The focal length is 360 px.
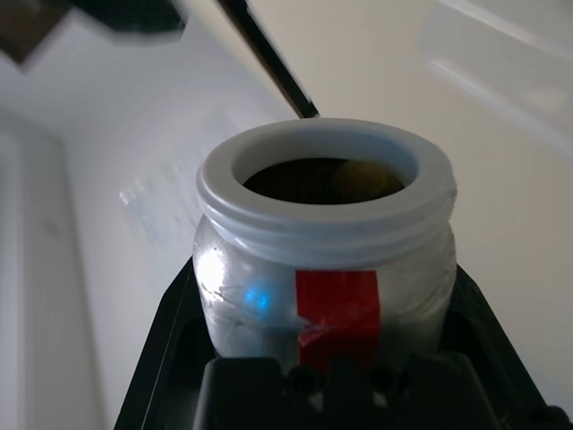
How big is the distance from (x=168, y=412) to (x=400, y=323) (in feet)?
0.160

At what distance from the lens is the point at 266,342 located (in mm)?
72

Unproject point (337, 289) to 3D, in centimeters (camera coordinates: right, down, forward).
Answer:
(0.9, 1.4, 6.8)

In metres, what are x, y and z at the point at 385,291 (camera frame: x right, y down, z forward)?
(0.019, 0.015, 0.069)

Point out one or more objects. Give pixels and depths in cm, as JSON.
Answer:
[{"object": "medicine", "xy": [362, 176], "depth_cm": 9.8}]

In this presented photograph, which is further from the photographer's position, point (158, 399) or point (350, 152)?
point (350, 152)

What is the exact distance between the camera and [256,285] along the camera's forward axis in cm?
7.1

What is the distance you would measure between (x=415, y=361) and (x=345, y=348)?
13mm

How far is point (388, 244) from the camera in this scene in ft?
0.223

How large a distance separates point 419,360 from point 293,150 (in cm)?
6.1

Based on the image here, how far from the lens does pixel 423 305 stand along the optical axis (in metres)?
0.073

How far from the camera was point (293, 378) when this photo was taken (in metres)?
0.060

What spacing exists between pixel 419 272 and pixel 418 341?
15 mm

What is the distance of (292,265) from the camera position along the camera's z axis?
0.232 feet

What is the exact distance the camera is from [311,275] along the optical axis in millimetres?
70

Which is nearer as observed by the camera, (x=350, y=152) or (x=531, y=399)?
(x=531, y=399)

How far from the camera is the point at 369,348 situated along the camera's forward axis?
69 mm
